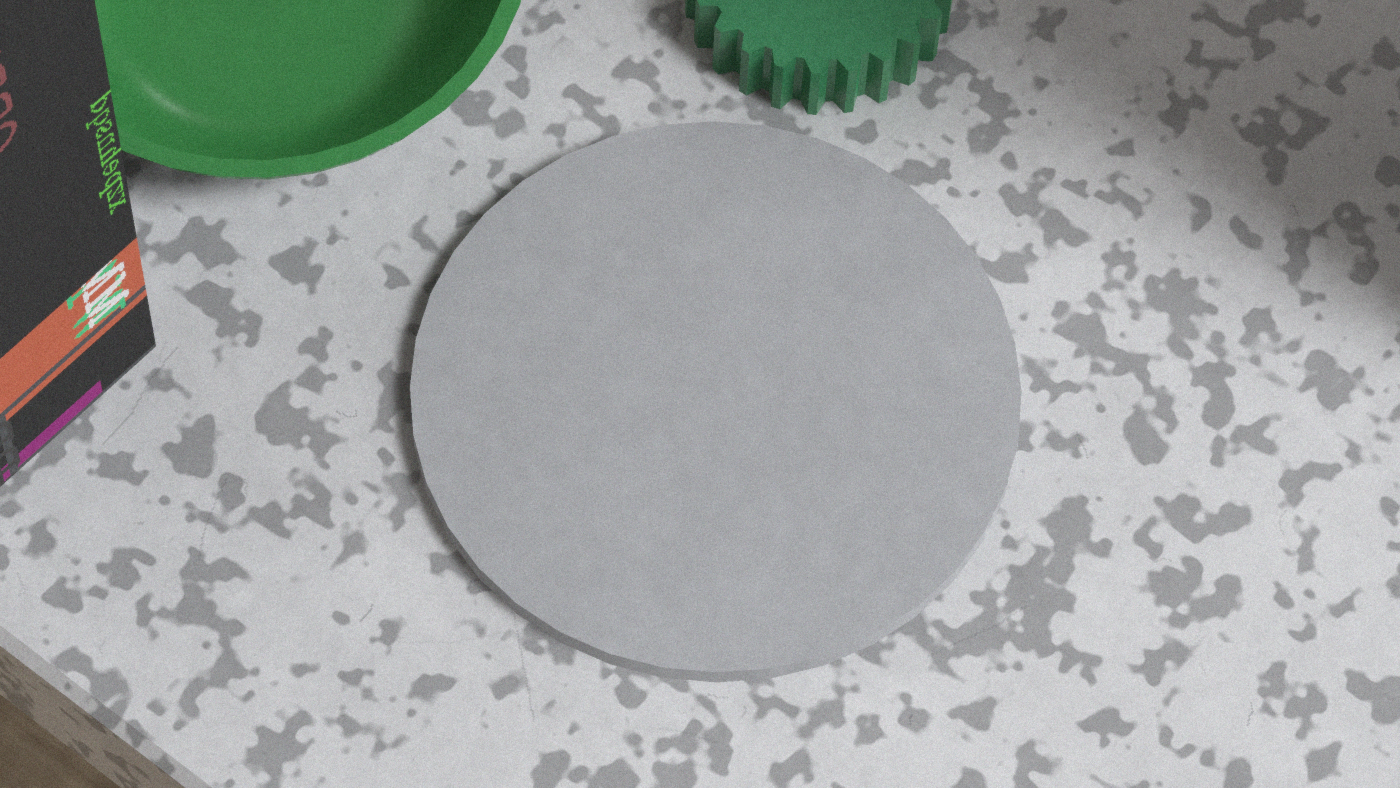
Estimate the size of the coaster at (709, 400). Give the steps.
Physical span ≈ 9.3 cm
Endpoints: (411, 375), (1018, 427)
Span in the image = √((1018 - 411)² + (427 - 375)²) = 609 px
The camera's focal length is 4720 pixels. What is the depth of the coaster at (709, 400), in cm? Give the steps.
Depth = focal length × physical span / span in the image = 4720 × 9.3 / 609 = 72.1 cm
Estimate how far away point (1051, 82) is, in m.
0.753
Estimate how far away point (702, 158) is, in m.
0.741
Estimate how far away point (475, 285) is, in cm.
73.0
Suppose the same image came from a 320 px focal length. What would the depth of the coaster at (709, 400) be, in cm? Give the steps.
Depth = focal length × physical span / span in the image = 320 × 9.3 / 609 = 4.9 cm
